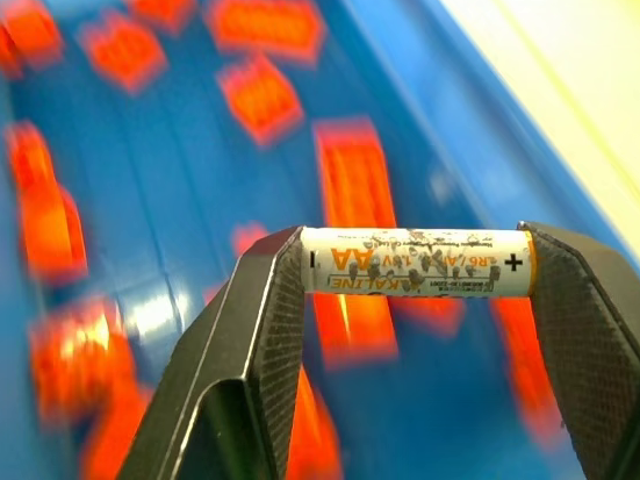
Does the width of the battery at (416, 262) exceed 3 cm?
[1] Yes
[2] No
2
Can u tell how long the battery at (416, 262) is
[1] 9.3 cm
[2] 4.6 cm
2
